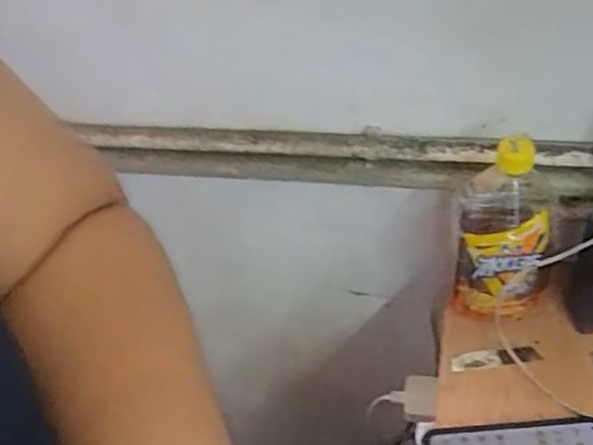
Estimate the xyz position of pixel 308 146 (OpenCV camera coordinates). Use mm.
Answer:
(14, -70, 676)

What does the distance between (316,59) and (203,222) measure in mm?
289

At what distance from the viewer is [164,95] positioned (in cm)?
73.2

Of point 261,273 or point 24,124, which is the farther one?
point 261,273

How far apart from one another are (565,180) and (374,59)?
21.3cm

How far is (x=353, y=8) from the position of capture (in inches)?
23.43

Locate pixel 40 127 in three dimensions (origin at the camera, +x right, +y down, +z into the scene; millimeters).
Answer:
(-110, -40, 323)

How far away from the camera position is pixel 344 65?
2.183 ft

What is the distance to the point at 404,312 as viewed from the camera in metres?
0.875

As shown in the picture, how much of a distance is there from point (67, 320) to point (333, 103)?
0.473 m

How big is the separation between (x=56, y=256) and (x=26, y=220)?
20 millimetres

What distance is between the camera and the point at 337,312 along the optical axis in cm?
92.5

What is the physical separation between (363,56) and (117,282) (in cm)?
40.1

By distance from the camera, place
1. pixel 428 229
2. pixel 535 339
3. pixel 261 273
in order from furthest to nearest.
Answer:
pixel 261 273 > pixel 428 229 > pixel 535 339

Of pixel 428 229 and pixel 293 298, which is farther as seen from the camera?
pixel 293 298

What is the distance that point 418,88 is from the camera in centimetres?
68.4

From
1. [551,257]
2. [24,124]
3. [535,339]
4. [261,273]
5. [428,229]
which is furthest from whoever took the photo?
[261,273]

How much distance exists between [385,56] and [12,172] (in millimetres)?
420

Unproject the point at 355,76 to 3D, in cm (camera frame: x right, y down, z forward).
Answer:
(6.0, -13.8, 67.9)

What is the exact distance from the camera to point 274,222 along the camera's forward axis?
2.707ft

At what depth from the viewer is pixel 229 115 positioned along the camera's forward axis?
0.742 metres

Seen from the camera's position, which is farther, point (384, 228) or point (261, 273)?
point (261, 273)

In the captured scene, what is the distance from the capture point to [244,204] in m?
0.813
